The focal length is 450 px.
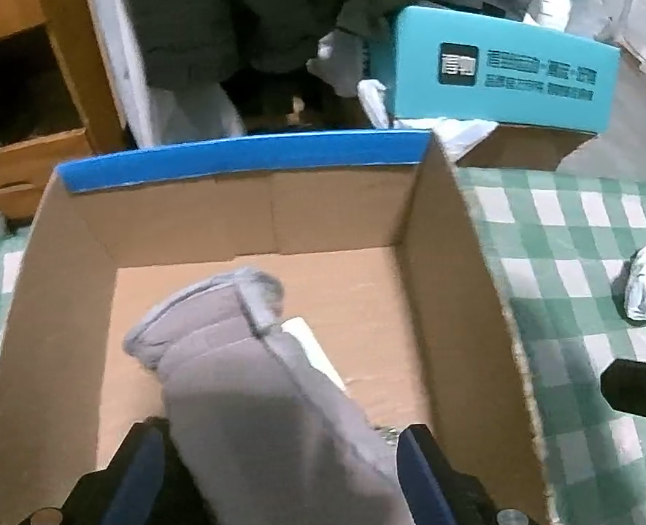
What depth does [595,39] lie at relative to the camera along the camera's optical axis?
1.625 ft

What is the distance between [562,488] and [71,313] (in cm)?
32.5

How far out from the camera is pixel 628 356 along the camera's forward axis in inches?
11.83

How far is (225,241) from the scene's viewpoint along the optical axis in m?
0.303

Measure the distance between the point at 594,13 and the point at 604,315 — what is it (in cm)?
45.8

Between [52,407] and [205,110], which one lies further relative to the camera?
[205,110]

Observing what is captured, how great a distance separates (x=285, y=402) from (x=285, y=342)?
0.030m

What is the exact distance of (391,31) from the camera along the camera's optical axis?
0.451 metres

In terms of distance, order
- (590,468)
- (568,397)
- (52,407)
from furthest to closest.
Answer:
(568,397) > (590,468) > (52,407)

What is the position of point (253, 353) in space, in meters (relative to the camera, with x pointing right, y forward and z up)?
(-0.032, 0.204, -0.042)

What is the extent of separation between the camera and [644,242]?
1.200 ft

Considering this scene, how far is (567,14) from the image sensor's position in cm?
47.9

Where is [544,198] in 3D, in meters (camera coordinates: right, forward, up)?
(0.200, 0.368, 0.061)

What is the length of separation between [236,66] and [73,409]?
1.427ft

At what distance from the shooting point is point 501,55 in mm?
465

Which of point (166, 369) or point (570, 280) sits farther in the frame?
point (570, 280)

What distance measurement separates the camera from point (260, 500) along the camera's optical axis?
0.569 feet

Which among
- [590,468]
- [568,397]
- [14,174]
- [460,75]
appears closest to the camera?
[590,468]

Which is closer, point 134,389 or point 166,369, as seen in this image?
point 166,369

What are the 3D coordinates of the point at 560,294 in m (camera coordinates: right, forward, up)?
(0.190, 0.322, -0.021)

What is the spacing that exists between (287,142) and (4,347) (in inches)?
7.02

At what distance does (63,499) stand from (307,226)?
0.228 m

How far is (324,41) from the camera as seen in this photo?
1.870ft
